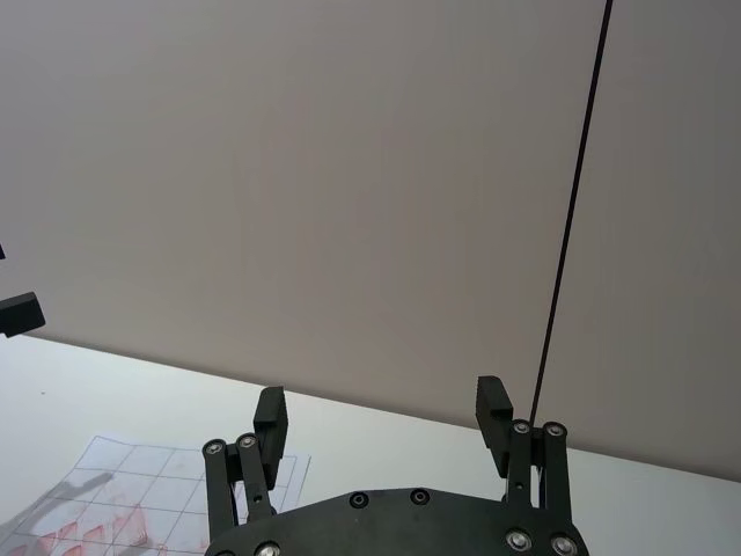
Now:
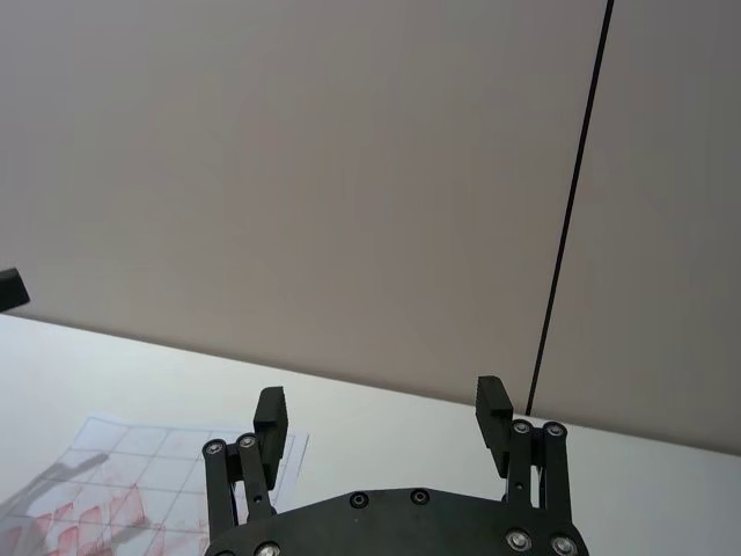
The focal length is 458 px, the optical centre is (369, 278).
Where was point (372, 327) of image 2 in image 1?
[374, 348]
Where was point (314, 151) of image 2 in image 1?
[319, 177]
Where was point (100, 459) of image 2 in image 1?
[104, 478]
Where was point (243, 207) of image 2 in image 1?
[250, 231]
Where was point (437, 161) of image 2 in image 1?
[437, 188]
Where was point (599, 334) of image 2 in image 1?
[597, 356]
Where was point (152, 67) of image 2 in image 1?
[164, 97]
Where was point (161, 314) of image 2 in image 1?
[167, 334]
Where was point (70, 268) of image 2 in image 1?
[79, 288]
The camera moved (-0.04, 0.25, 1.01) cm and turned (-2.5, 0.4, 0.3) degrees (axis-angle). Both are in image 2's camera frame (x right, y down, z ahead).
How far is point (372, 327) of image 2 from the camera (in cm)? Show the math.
Same point in image 1: (374, 348)
Lens distortion: small
Corrected for the turn = (374, 348) rotated by (2.5, -0.4, -0.3) degrees = (371, 328)
Disparity in x = 371 - 372 = -1 px, too small to triangulate
Depth by eye ≈ 46.9 cm
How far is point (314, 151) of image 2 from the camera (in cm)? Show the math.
Same point in image 1: (319, 177)
Lens distortion: small
Corrected for the turn = (319, 177) rotated by (2.5, -0.4, -0.3) degrees = (315, 156)
Disparity in y = 156 - 151 = 5 px, too small to triangulate
Depth by eye ≈ 40.3 cm
